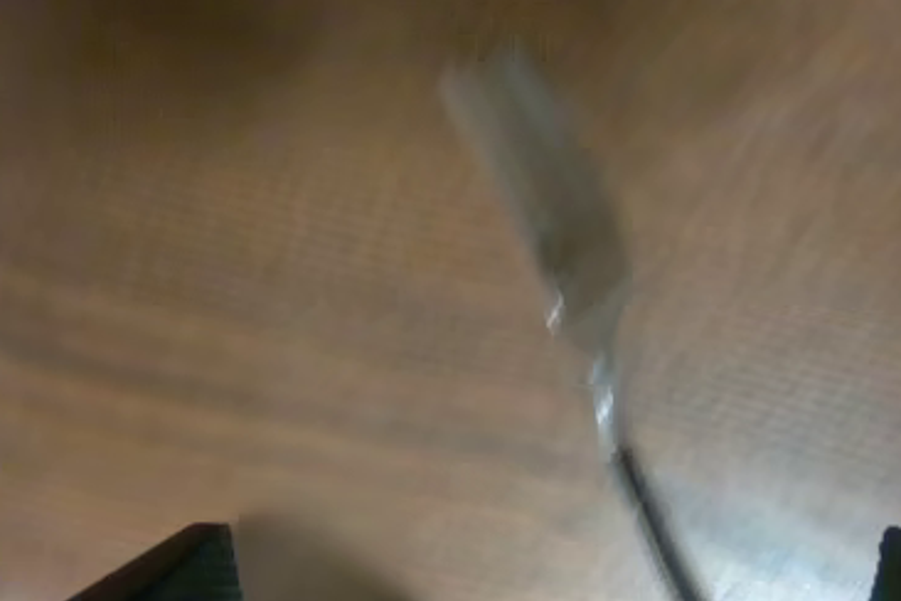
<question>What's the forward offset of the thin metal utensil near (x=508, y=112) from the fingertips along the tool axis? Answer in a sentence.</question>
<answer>Along the tool axis, the thin metal utensil near (x=508, y=112) sits beyond the tool tip by 3.3 inches.</answer>
